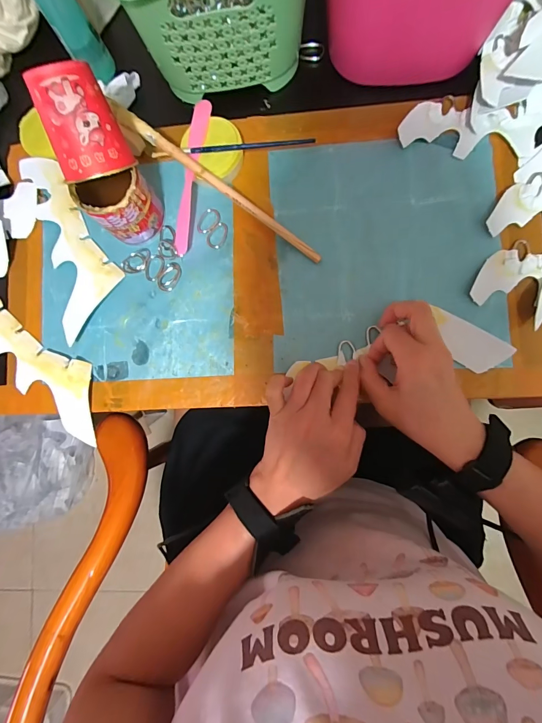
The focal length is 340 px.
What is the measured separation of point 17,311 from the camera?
1.256 feet

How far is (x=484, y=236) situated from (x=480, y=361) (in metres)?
0.129

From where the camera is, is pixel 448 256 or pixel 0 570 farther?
pixel 0 570

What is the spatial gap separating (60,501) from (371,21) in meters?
1.293

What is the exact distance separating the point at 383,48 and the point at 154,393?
1.309 ft

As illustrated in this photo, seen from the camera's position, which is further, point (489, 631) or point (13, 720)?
point (13, 720)

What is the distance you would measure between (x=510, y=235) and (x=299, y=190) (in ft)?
0.731

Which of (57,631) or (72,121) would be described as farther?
(57,631)

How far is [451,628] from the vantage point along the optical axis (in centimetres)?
19.5

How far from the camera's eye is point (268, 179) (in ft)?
1.215

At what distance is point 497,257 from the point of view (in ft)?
1.110

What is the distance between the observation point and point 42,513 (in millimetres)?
1041

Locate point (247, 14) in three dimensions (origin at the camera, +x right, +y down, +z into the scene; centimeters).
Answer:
(-2.0, -29.0, 28.1)

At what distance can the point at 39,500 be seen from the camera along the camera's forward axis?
101.6 centimetres

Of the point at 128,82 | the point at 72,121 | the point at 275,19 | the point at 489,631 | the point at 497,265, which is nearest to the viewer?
the point at 489,631

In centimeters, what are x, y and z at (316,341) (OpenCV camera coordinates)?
(4.8, -2.1, 35.0)

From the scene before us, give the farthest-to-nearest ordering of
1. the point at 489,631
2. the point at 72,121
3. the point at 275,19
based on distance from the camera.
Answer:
1. the point at 275,19
2. the point at 72,121
3. the point at 489,631

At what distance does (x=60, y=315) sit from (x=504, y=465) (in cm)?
45.8

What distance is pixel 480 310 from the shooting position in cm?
33.9

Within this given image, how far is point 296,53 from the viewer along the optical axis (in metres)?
0.353

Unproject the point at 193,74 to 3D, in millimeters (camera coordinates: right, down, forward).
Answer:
(-77, -287, 335)

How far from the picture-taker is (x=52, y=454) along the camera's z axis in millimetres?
1017

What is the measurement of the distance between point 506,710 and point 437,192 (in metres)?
0.399
